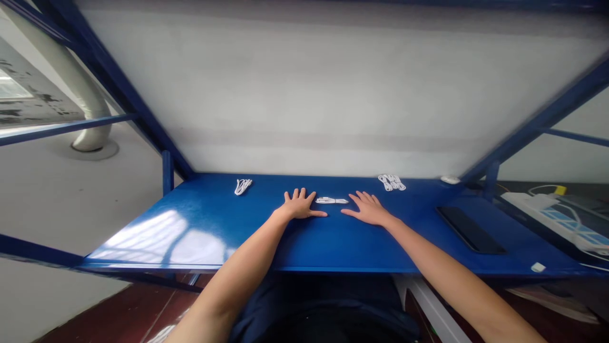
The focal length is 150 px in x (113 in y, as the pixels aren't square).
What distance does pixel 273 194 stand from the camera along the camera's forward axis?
0.535m

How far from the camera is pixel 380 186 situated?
1.926 ft

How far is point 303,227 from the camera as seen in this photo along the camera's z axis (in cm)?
40.4

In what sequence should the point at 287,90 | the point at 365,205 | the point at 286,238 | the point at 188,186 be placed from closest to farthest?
the point at 286,238 < the point at 287,90 < the point at 365,205 < the point at 188,186

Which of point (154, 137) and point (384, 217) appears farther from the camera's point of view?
point (154, 137)

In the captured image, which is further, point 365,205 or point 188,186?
point 188,186

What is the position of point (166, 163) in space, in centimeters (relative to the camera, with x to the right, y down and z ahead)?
(-51.6, -3.9, 55.2)

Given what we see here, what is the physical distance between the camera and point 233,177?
0.598 meters

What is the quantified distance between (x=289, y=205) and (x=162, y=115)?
0.530 metres

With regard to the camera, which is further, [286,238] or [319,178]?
[319,178]

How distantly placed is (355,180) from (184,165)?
66.8cm

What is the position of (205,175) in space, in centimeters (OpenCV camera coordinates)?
(-41.8, 2.1, 61.2)

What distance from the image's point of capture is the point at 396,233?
1.237 feet

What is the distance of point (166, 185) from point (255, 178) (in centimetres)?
32.0

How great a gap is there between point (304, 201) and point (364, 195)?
0.211 m

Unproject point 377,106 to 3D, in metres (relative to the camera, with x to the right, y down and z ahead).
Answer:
(0.197, -0.250, 0.442)

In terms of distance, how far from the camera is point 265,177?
0.601 meters

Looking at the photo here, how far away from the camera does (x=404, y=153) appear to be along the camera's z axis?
0.555m

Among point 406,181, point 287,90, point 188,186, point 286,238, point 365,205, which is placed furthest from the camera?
point 406,181

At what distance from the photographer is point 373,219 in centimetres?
42.0

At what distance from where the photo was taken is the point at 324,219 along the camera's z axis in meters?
0.433

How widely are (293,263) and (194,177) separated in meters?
0.564

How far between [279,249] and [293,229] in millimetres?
67
